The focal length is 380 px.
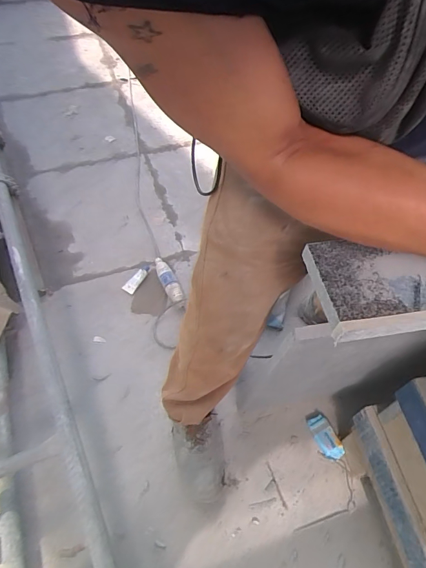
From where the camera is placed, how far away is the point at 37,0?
198.8 centimetres

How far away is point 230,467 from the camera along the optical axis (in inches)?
36.45

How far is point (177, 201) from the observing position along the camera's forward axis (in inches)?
55.08

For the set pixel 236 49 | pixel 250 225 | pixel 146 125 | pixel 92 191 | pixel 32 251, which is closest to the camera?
pixel 236 49

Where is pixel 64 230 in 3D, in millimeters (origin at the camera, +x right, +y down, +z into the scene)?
(-482, -173, 1227)

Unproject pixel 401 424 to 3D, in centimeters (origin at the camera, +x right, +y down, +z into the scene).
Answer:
(36.9, 27.4, 73.7)

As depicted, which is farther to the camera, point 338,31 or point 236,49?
point 338,31

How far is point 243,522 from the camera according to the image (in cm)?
86.8

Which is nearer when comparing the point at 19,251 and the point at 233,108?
the point at 233,108

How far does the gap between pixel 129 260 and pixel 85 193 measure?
310 millimetres

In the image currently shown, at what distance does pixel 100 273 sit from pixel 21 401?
16.99 inches

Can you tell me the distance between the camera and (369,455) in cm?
80.2

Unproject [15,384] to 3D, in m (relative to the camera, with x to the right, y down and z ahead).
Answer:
(-0.546, 0.278, 1.045)

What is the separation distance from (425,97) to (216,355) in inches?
19.28

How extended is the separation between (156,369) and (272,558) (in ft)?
1.75

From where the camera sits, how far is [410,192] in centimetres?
26.8

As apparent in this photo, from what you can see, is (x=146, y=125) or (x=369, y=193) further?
(x=146, y=125)

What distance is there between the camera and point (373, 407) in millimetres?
795

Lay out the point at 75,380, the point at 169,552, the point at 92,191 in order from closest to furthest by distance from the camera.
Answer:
the point at 169,552 → the point at 75,380 → the point at 92,191

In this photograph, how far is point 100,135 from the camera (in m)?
1.55

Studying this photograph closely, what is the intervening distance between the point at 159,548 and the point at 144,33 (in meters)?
0.97

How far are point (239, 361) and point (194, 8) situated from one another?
0.58 meters

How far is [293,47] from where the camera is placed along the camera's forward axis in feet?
0.91
